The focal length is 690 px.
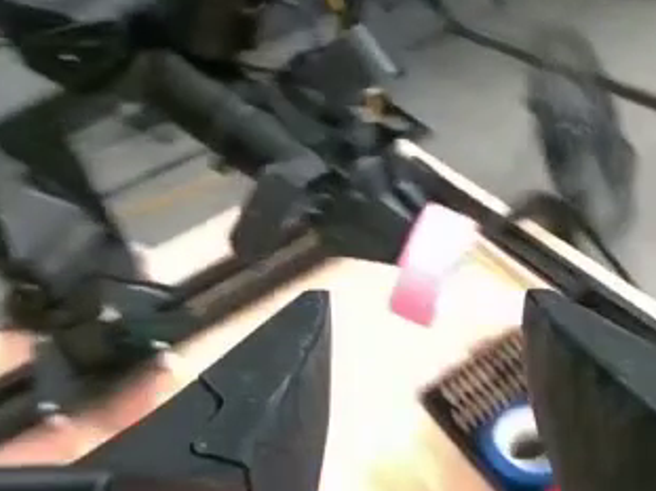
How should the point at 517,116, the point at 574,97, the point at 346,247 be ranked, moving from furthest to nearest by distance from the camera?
1. the point at 517,116
2. the point at 574,97
3. the point at 346,247

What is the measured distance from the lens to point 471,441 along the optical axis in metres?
0.465

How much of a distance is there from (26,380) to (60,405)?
0.235 ft

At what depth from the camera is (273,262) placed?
0.711m

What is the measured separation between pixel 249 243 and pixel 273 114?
0.296 ft

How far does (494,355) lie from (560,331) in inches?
16.17

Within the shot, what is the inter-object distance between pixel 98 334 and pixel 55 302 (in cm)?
5.7

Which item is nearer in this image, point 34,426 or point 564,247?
point 564,247

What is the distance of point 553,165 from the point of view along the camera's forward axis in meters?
1.637

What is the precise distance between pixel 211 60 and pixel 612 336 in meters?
0.316

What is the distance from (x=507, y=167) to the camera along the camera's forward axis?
90.06 inches

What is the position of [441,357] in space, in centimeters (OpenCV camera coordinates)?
(9.4, 9.0, 55.9)

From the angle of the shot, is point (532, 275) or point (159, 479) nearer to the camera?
point (159, 479)

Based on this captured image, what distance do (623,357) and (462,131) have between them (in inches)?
101.52

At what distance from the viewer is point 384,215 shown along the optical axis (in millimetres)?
362

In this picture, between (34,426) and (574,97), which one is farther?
(574,97)

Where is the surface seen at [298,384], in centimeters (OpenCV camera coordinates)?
(-0.3, 1.6, 8.0)

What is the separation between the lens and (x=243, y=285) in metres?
0.697

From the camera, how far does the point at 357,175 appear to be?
36.0 cm

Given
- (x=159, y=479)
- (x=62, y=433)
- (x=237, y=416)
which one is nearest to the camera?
(x=159, y=479)

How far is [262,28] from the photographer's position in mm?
353

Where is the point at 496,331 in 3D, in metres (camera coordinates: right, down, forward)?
(0.140, 0.071, 0.561)

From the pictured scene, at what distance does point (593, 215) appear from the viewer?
164.0cm
